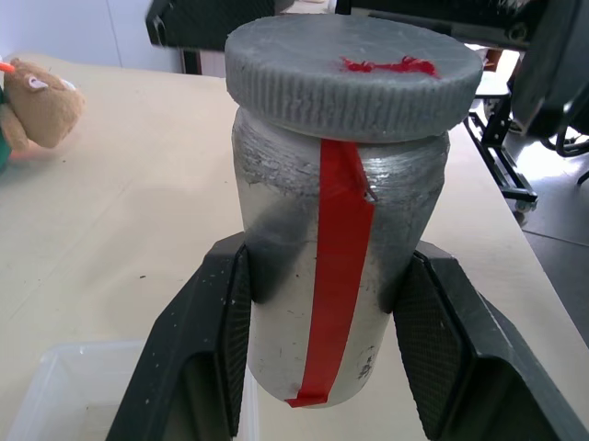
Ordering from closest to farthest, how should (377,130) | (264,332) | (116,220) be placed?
(377,130), (264,332), (116,220)

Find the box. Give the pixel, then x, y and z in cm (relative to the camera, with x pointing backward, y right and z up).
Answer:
[55, 387], at (-18.3, -12.4, -8.7)

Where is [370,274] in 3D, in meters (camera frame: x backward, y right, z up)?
(-0.074, 0.015, -0.011)

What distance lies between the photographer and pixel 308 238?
0.069m

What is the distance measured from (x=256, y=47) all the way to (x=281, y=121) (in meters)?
0.016

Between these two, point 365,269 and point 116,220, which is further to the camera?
point 116,220

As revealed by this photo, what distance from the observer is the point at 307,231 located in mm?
68

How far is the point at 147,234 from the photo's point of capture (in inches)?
12.77

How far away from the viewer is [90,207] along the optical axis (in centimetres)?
35.0

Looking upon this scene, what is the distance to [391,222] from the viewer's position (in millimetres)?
67

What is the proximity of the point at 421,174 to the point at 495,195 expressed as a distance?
39.7 cm

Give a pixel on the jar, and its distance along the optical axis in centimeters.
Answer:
(336, 277), 7.3 centimeters

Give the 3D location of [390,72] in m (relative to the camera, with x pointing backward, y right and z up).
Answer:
(-0.059, 0.015, 0.024)

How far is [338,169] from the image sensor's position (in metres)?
0.062

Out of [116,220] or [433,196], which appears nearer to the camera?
[433,196]

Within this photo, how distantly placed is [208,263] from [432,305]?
4.6cm

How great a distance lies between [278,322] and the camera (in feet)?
0.288

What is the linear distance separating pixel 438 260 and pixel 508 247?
0.311 meters

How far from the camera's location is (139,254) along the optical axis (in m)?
0.304
